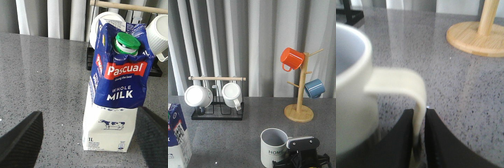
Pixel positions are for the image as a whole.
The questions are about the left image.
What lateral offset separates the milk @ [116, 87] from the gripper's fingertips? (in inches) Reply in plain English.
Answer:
1.2 inches to the right, roughly.
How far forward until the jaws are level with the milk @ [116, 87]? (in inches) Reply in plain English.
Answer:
3.7 inches or so.
